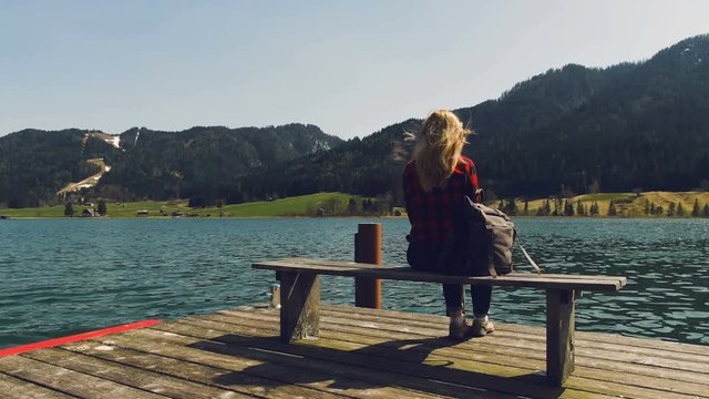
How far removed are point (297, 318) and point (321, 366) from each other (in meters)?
1.48

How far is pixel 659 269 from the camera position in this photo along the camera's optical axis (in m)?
38.2

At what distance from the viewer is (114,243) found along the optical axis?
75.2 m

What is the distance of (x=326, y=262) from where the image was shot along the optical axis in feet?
28.6

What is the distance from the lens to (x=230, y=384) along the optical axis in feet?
20.7

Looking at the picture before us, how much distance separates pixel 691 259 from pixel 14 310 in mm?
48487

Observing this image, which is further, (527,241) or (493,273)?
(527,241)

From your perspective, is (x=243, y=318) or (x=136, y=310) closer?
(x=243, y=318)

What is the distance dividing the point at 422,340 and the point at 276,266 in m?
2.52

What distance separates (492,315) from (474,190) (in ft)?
51.6

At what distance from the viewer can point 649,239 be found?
241ft

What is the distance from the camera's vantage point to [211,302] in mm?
25000

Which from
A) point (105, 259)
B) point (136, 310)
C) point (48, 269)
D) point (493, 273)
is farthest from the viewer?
point (105, 259)

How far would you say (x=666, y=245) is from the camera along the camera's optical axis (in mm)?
62688

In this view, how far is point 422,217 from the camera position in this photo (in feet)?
24.7

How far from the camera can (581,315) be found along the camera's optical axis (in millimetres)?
21438

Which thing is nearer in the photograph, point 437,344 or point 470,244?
point 470,244

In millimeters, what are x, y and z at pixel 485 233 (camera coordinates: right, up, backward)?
(1601, -412, -6594)

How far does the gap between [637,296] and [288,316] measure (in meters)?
23.7

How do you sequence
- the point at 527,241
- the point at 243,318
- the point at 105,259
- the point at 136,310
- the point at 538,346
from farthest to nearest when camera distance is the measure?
1. the point at 527,241
2. the point at 105,259
3. the point at 136,310
4. the point at 243,318
5. the point at 538,346

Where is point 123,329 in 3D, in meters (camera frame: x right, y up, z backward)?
(-3.96, -2.23, -9.27)

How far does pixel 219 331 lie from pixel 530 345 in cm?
502

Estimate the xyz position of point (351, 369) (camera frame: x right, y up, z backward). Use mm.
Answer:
(-35, -2139, -6801)
